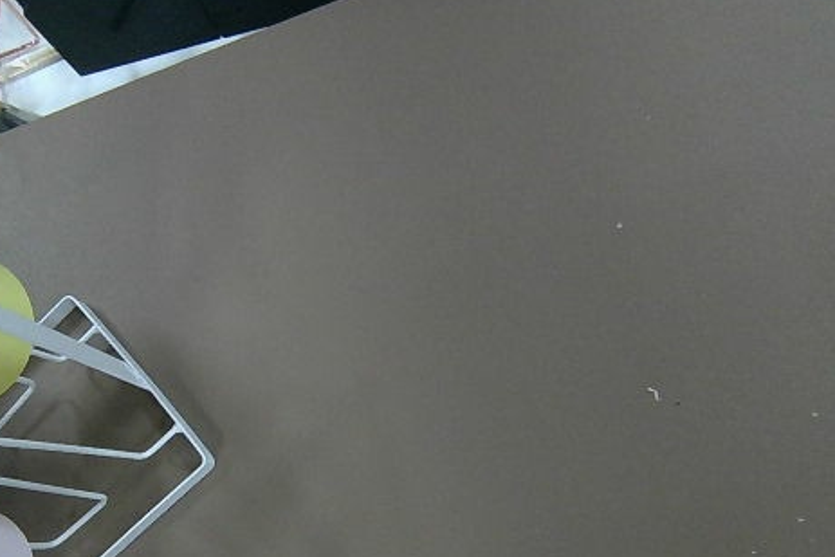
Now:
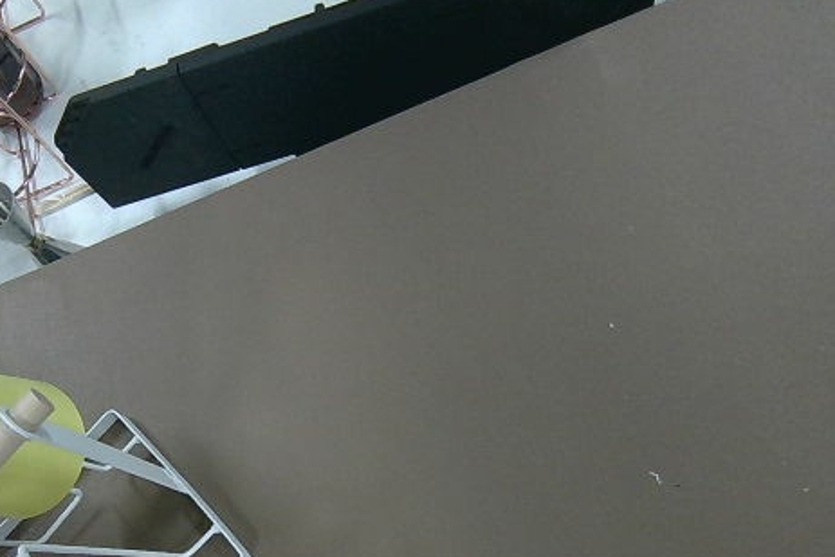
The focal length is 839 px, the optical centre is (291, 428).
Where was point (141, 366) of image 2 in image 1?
[103, 250]
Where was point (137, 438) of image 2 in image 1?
[96, 328]
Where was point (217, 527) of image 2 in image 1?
[179, 426]
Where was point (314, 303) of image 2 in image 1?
[294, 187]
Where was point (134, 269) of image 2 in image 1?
[98, 141]
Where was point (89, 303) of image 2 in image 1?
[48, 178]
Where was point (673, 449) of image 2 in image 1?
[673, 362]
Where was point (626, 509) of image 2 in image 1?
[617, 424]
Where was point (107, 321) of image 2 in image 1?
[67, 198]
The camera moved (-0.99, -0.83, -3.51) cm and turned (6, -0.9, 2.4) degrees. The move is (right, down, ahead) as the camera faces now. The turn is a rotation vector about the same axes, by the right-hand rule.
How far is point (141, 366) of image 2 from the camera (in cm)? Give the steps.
Same point in image 1: (103, 250)
Lens distortion: small
With the camera's turn undone = (103, 250) rotated by (-6, 0.9, -2.4) degrees = (114, 348)
Shift in x = 114 − 141 = -27 px
Pixels from centre = 114 − 291 = -177 px
Depth = (focal length × move right − pixels from centre × move ahead) / shift = (839 × (-0.99) − (-177) × (-3.51)) / (-27) = (-830.61 − 621.27) / (-27) = -1451.88 / (-27) = 53.8 cm
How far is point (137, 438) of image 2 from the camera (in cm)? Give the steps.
Same point in image 1: (96, 328)
Lens distortion: small
With the camera's turn undone = (96, 328) rotated by (-6, 0.9, -2.4) degrees = (109, 424)
Shift in x = 109 − 137 = -28 px
Pixels from centre = 109 − 291 = -182 px
Depth = (focal length × move right − pixels from centre × move ahead) / shift = (839 × (-0.99) − (-182) × (-3.51)) / (-28) = (-830.61 − 638.82) / (-28) = -1469.43 / (-28) = 52.5 cm
